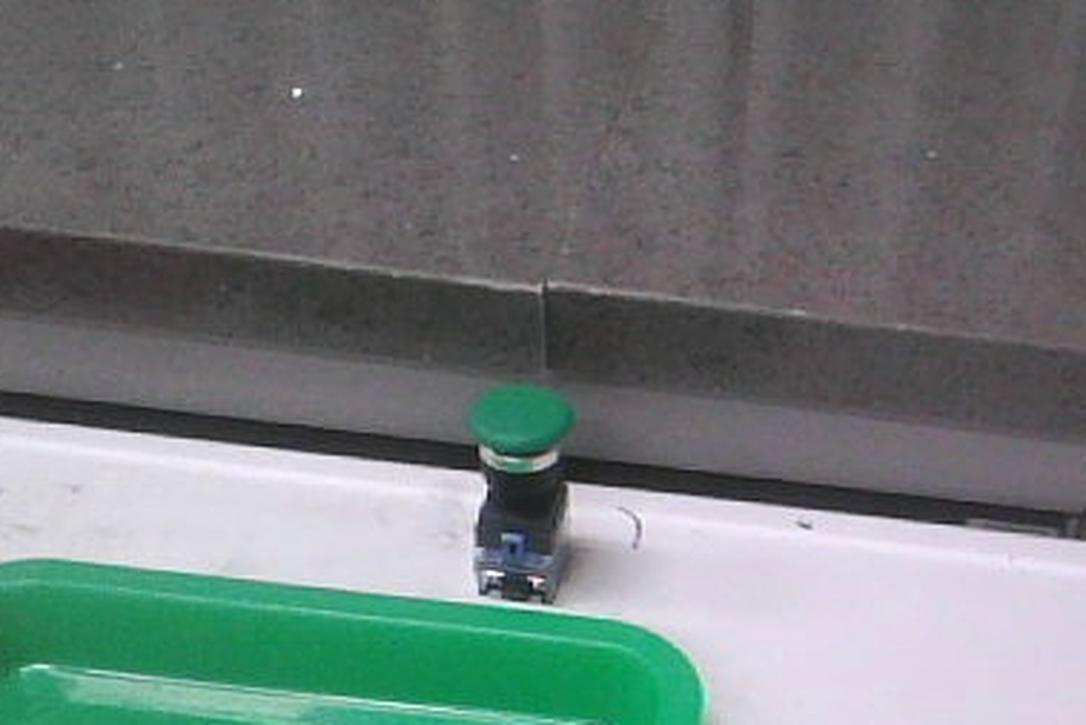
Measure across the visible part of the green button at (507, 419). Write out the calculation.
Actual size ~ 3.6 cm
Opposite edges: (471, 419), (574, 419)
Size in the image = 574 - 471 = 103 px
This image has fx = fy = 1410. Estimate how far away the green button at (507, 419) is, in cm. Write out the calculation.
Depth = focal length * actual size / size in the image = 1410 * 3.6 / 103 = 49.3 cm
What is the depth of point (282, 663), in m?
0.48
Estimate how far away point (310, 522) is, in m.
0.56
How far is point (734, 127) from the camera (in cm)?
67.0
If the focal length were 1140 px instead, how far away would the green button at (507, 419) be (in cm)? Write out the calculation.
Depth = focal length * actual size / size in the image = 1140 * 3.6 / 103 = 39.8 cm
